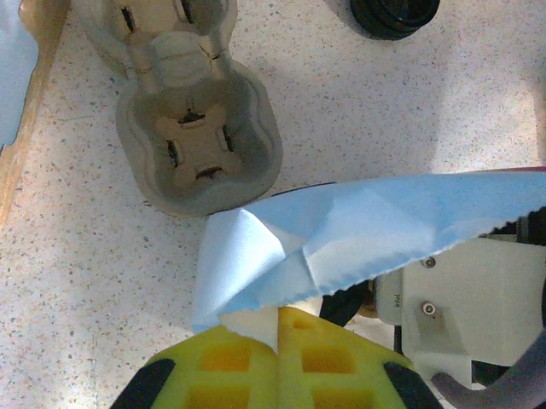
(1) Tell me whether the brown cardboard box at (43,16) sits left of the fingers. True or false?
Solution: true
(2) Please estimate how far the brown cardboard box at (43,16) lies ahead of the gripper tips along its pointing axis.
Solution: Close to 205 mm.
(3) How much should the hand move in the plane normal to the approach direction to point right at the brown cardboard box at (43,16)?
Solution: You'd move 173 mm left and 86 mm up.
